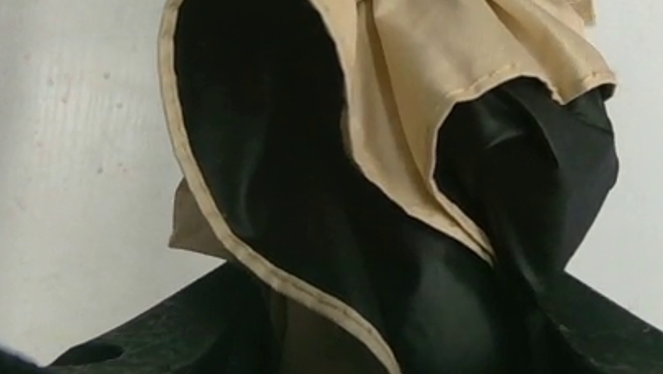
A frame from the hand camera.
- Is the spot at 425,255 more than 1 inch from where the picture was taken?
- Yes.
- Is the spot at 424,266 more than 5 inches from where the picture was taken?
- No.
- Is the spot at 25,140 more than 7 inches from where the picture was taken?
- Yes.
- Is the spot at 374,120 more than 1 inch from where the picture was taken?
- Yes.
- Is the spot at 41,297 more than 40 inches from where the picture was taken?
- No.
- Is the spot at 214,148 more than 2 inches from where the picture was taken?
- Yes.
